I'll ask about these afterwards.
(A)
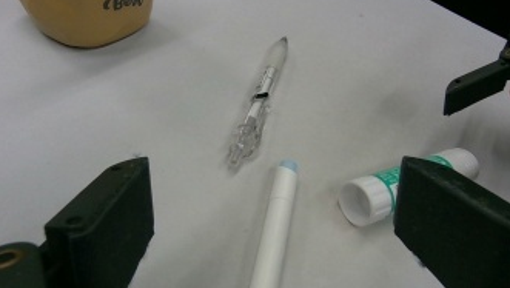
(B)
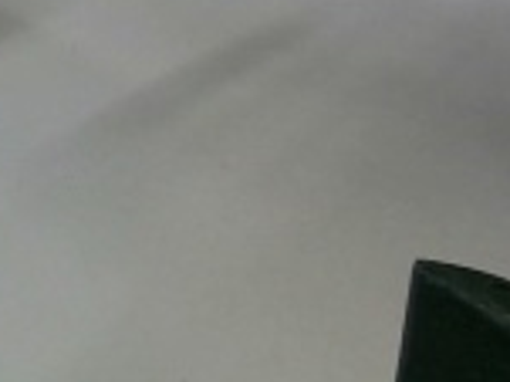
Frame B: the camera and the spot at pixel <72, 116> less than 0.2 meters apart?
No
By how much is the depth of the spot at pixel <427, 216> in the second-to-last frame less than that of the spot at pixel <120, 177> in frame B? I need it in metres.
0.151
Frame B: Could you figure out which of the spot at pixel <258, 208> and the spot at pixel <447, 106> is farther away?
spot at pixel <447, 106>
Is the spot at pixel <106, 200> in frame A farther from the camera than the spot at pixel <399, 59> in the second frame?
No
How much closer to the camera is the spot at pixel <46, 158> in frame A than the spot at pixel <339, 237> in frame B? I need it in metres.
0.087
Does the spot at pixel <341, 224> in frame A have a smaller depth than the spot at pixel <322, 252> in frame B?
Yes
